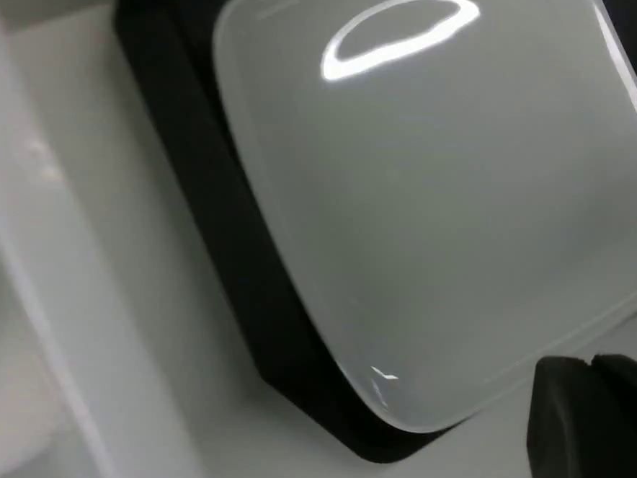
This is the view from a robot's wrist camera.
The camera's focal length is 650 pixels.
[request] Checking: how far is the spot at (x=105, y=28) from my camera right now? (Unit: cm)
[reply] 32.1 cm
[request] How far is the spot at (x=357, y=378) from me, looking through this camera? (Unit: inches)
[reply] 12.5 in
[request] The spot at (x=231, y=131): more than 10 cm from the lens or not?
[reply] yes
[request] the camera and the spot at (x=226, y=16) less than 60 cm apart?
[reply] yes
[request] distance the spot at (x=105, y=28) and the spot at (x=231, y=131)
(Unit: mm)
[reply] 77 mm
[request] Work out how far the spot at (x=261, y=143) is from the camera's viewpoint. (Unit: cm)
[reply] 33.4 cm
